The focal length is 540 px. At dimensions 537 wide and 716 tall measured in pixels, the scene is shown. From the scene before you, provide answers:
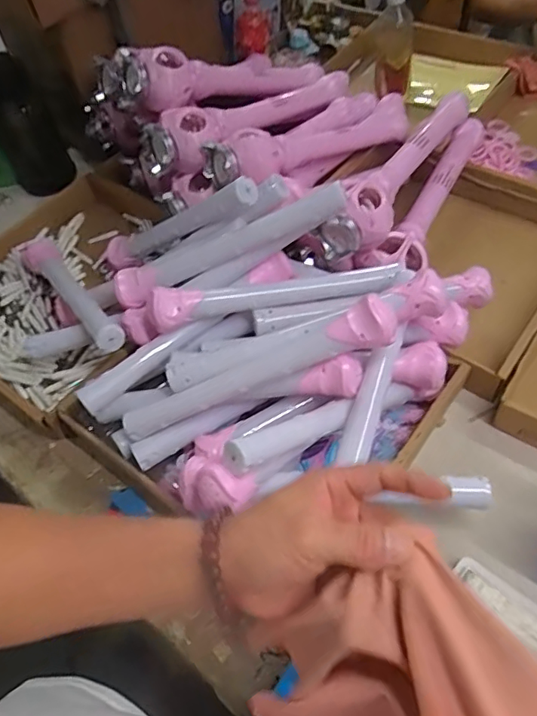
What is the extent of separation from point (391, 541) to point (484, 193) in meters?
0.744

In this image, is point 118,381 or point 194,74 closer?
point 118,381

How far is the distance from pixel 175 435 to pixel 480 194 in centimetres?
62.6

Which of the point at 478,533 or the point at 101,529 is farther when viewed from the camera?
the point at 478,533

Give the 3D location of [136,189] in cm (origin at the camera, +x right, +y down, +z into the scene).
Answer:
(-23.1, -29.4, 94.3)

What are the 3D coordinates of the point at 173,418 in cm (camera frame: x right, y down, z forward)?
(-10.4, 6.7, 59.5)

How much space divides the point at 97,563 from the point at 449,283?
0.555m

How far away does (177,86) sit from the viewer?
788mm

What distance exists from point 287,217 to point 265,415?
0.228 metres

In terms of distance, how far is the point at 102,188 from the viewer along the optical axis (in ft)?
3.136

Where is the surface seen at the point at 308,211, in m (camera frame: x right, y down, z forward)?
(0.045, -0.165, 0.610)

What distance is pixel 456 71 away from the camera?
119.9 centimetres

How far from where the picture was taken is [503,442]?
0.655m

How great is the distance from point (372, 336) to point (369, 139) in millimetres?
509

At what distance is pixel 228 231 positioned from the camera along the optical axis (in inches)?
26.09

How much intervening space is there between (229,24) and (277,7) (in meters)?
0.170

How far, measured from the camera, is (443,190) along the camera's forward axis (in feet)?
2.652

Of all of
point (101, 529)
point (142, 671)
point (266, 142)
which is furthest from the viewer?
point (142, 671)

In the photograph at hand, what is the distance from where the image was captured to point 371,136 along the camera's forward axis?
90.3cm

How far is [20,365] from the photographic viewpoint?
753 millimetres

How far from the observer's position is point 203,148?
2.495 ft

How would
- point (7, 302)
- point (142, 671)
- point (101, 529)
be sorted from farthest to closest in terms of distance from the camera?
point (142, 671) → point (7, 302) → point (101, 529)
